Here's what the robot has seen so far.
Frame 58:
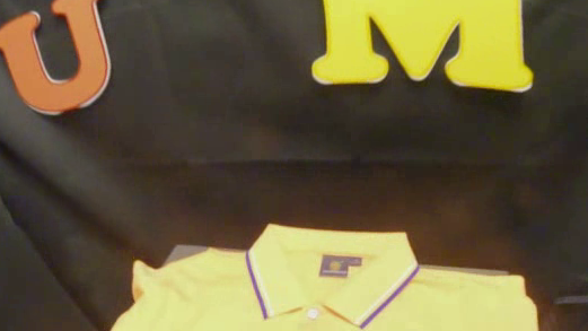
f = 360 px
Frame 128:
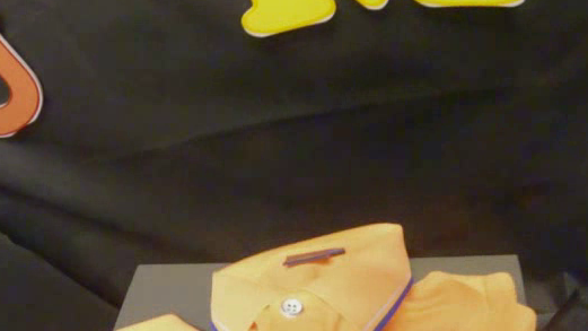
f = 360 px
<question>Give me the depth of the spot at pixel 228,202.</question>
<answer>75.2 cm.</answer>
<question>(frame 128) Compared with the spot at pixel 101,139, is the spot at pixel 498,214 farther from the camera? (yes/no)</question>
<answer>Yes.</answer>
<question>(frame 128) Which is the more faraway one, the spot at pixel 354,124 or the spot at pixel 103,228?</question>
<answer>The spot at pixel 103,228.</answer>
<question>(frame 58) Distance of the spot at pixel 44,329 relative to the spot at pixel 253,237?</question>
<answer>65.9 cm.</answer>
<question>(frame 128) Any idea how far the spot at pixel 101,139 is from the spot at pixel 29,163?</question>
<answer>22.1 cm.</answer>
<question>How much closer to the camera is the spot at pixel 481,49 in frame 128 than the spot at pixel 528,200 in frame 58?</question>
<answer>22.8 cm.</answer>
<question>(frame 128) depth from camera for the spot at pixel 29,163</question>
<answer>66.0 cm.</answer>
